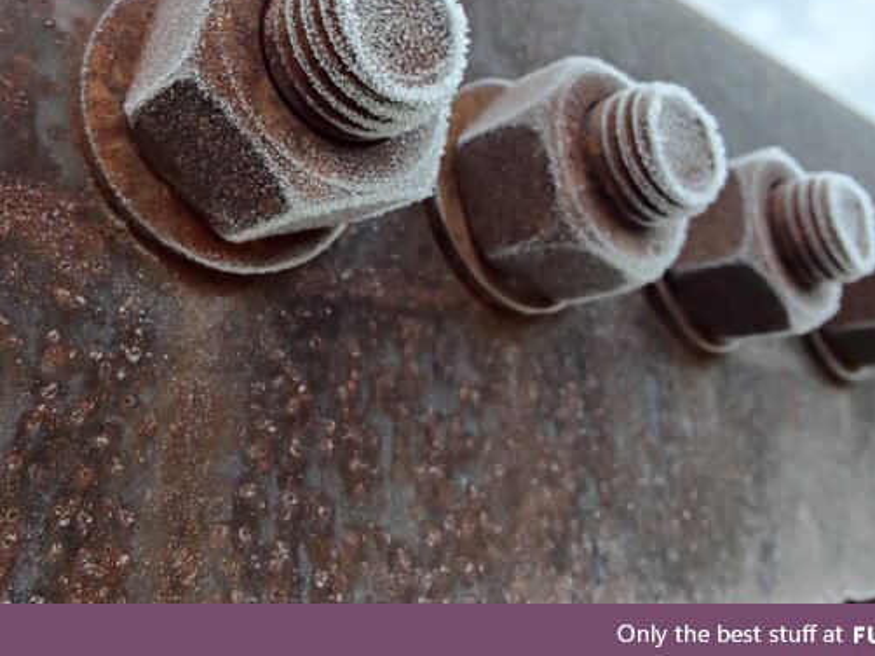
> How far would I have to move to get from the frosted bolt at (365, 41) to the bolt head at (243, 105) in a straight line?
The straight-line distance between the frosted bolt at (365, 41) and the bolt head at (243, 105) is 2cm.
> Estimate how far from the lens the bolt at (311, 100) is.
Measured from the camera, the bolt at (311, 100) is 17cm away.
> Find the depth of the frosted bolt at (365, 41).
The estimated depth of the frosted bolt at (365, 41) from the camera is 17cm.
